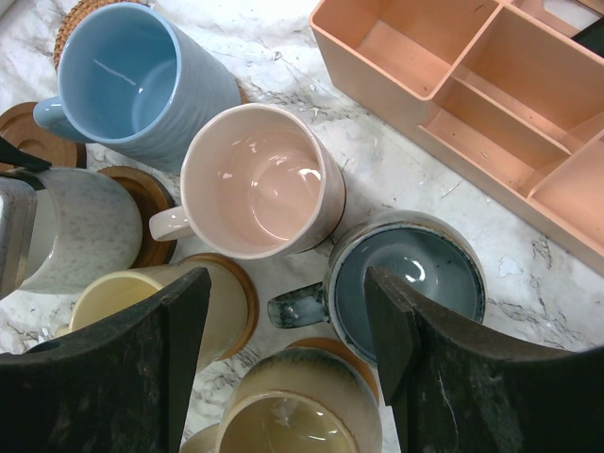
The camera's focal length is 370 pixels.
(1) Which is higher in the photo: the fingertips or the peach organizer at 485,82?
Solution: the peach organizer at 485,82
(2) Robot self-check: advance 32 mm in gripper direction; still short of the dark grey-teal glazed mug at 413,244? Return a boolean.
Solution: true
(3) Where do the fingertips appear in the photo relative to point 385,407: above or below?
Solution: above
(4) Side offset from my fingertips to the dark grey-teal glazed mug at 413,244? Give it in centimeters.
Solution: right by 8.6 cm
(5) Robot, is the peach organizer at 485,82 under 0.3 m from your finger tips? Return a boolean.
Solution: true
